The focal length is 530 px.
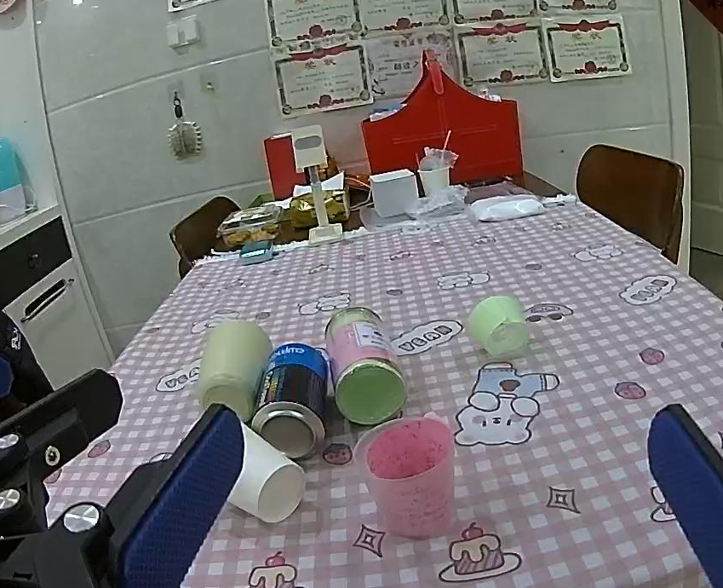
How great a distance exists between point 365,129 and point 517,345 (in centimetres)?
97.0

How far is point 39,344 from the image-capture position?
138.3 centimetres

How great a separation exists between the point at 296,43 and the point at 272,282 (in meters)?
0.875

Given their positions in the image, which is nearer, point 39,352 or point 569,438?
point 569,438

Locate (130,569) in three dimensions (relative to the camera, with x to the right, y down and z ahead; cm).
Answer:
(-4.0, 4.6, 7.3)

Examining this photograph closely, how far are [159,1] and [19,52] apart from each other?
564 millimetres

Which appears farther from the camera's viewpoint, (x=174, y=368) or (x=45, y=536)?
(x=174, y=368)

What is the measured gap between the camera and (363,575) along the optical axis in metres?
0.326

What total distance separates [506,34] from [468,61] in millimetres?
146

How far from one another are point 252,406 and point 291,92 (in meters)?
1.204

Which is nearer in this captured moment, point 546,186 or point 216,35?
point 546,186

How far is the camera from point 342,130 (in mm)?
1518

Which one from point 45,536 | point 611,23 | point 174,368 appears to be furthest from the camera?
point 611,23

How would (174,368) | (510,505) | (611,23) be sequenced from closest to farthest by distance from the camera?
(510,505) → (174,368) → (611,23)

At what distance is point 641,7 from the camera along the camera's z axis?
1.331 meters

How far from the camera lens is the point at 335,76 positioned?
1.459m

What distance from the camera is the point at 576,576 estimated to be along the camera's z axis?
0.282 m

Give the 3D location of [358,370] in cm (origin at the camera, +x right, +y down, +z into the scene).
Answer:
(-0.4, 6.8, 46.8)

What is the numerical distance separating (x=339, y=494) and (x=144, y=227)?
4.805ft

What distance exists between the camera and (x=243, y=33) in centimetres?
141.1

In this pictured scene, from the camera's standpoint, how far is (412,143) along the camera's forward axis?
1.328 metres

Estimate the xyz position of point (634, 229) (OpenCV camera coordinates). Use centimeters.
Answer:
(56.1, -13.0, 97.6)

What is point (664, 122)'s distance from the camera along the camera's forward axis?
1472 mm
